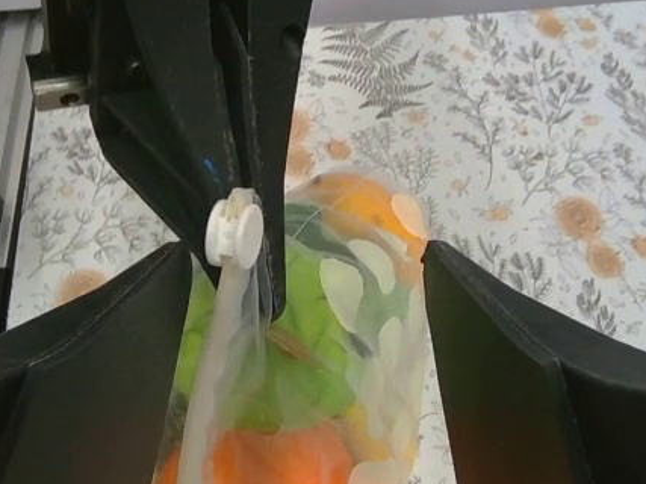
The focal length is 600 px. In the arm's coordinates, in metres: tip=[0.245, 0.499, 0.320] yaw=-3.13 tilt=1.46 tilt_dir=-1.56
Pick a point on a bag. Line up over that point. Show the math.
Bag: pixel (291, 442)
Spot straight below the gripper: (303, 328)
Gap right in the image ≈ -0.003 m
Gap up in the image ≈ -0.032 m
Image right, in the arm's axes = (cos(yaw), sin(yaw)) = (cos(-3.13), sin(-3.13)) = (-1.000, -0.012)
Image up, in the arm's axes = (-sin(yaw), cos(yaw)) = (0.012, -1.000)
Move = gap right × image right + gap up × image up = -0.003 × (-1.000, -0.012) + (-0.032) × (0.012, -1.000) = (0.003, 0.032) m
New position = tip + move = (0.245, 0.499) + (0.003, 0.032) = (0.248, 0.531) m
Length of the move = √(0.003² + 0.032²) = 0.032 m
Lined up before moving (within 0.02 m)? 0.032 ≥ 0.02, so no
